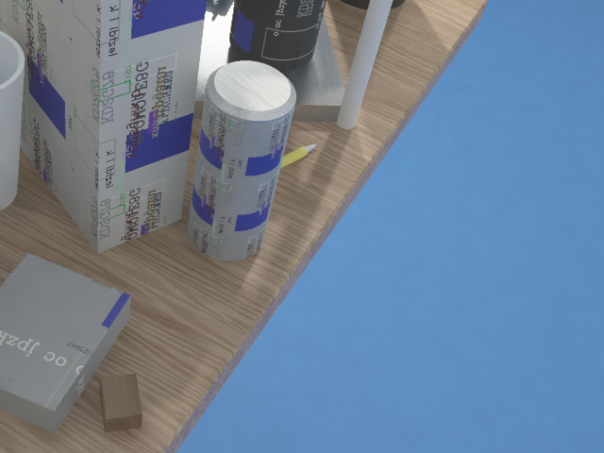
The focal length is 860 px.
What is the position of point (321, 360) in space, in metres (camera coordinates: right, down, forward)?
(0.034, 0.238, 1.532)

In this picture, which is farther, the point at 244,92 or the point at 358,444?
the point at 358,444

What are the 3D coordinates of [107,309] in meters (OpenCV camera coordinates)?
(-0.115, 0.049, 0.509)

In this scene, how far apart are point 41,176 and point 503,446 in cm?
110.6

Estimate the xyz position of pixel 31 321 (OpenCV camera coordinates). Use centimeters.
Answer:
(-15.5, 5.4, 49.4)

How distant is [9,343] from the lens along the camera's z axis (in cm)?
48.1

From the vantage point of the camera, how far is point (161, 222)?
0.587 m

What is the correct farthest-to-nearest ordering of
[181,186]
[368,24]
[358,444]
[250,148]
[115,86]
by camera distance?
[358,444] > [368,24] > [181,186] > [250,148] > [115,86]

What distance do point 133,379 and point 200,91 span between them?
26.3 cm

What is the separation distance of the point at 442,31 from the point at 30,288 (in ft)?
1.576

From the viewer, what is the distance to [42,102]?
0.545 m

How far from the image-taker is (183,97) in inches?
20.17

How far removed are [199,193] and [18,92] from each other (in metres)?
0.124

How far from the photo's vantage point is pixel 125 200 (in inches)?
21.50

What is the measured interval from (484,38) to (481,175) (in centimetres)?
54.9

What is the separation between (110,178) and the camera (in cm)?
52.2

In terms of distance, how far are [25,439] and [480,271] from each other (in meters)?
1.374

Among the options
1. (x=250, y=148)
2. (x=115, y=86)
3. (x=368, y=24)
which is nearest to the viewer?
(x=115, y=86)

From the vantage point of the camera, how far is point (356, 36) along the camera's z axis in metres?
0.787

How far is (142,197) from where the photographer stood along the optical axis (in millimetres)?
555

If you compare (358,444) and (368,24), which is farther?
(358,444)

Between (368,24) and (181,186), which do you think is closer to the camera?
(181,186)

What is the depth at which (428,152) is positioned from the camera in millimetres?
1964
